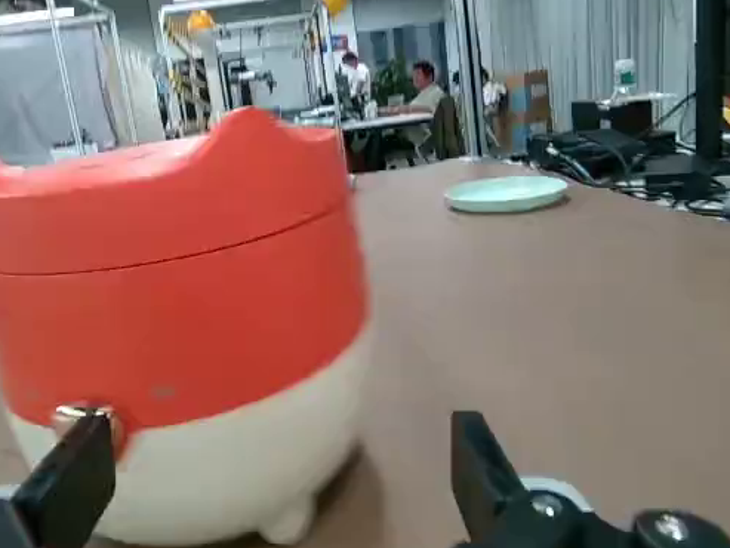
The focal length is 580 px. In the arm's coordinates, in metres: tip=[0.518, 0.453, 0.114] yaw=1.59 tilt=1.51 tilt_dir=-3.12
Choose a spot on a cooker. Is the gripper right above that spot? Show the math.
Cooker: pixel (178, 345)
Going straight down, the gripper lands: below the image
Gap right in the image ≈ -0.040 m
Gap up in the image ≈ 0.046 m
Image right, in the arm's axes = (cos(yaw), sin(yaw)) = (cos(1.59), sin(1.59)) = (-0.019, 1.000)
Image up, in the arm's axes = (-sin(yaw), cos(yaw)) = (-1.000, -0.019)
Move = gap right × image right + gap up × image up = -0.040 × (-0.019, 1.000) + 0.046 × (-1.000, -0.019) = (-0.045, -0.041) m
Goal = tip + move = (0.518, 0.453) + (-0.045, -0.041) = (0.473, 0.412) m
Distance to move = √((-0.045)² + (-0.041)²) = 0.061 m
Lined up (within 0.02 m)? 0.061 ≥ 0.02, so no
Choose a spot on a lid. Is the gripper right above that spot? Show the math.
Lid: pixel (153, 197)
Going straight down, the gripper lands: below the image
Gap right in the image ≈ -0.039 m
Gap up in the image ≈ 0.045 m
Image right, in the arm's axes = (cos(yaw), sin(yaw)) = (cos(1.59), sin(1.59)) = (-0.019, 1.000)
Image up, in the arm's axes = (-sin(yaw), cos(yaw)) = (-1.000, -0.019)
Move = gap right × image right + gap up × image up = -0.039 × (-0.019, 1.000) + 0.045 × (-1.000, -0.019) = (-0.044, -0.040) m
Goal = tip + move = (0.518, 0.453) + (-0.044, -0.040) = (0.474, 0.413) m
Distance to move = √((-0.044)² + (-0.040)²) = 0.059 m
Lined up (within 0.02 m)? 0.059 ≥ 0.02, so no
